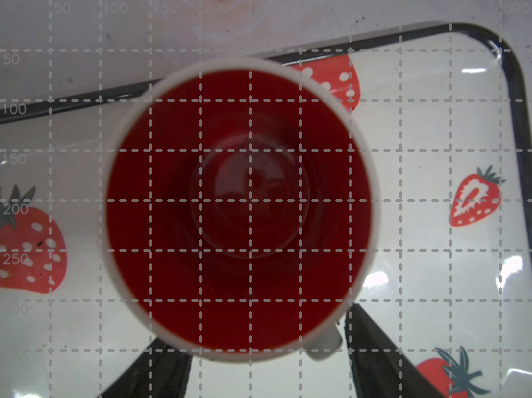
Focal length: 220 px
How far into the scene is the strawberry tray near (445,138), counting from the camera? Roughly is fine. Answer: About 15 cm.
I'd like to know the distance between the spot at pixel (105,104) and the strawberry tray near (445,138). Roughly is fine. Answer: About 21 cm.
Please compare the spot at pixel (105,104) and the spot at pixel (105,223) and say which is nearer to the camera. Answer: The spot at pixel (105,223).
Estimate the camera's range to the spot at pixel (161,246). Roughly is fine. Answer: About 9 cm.
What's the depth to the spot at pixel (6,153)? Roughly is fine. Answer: About 13 cm.
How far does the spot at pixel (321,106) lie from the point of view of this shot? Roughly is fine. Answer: About 7 cm.
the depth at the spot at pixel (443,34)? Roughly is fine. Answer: About 13 cm.
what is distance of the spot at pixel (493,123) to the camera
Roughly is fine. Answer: About 14 cm.
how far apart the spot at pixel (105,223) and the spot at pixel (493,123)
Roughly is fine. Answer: About 22 cm.
